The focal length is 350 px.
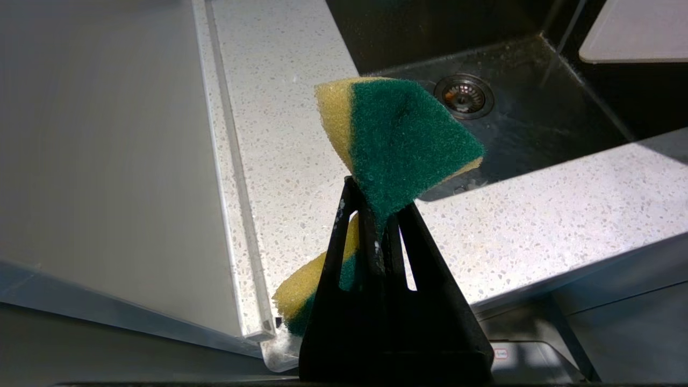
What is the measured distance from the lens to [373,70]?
0.705 meters

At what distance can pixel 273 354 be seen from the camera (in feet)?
0.946

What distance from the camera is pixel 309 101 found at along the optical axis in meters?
0.400

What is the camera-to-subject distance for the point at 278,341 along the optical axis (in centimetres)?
28.9

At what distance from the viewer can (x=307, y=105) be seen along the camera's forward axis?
1.313 feet
